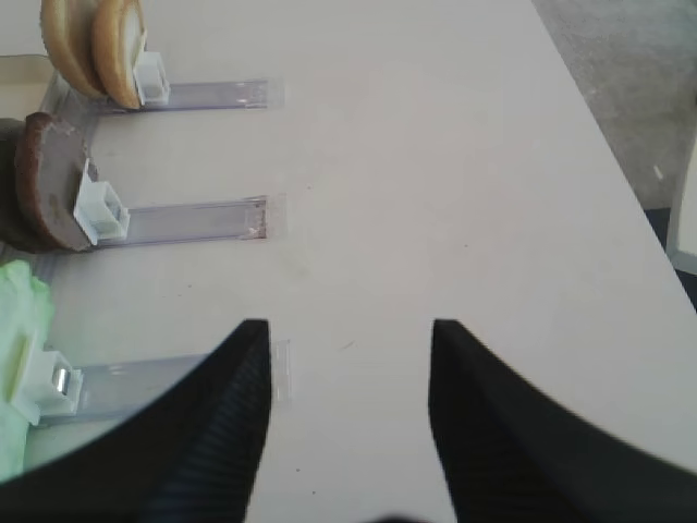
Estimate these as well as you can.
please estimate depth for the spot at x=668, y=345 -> About 0.321 metres
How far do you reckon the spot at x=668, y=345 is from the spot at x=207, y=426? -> About 0.325 metres
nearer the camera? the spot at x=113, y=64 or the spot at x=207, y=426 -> The spot at x=207, y=426
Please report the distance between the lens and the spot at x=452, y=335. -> About 0.109 metres
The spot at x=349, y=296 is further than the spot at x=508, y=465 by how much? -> About 0.252 metres
